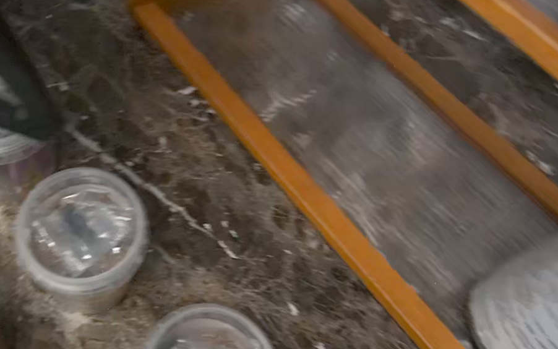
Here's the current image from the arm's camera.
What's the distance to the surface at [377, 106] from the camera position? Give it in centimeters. 42 centimeters
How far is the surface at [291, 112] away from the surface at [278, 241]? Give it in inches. 5 inches
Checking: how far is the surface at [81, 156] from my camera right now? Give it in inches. 12 inches
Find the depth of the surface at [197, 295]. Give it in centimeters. 27 centimeters
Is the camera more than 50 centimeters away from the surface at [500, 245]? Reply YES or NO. NO
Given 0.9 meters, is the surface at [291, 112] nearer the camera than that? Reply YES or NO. YES
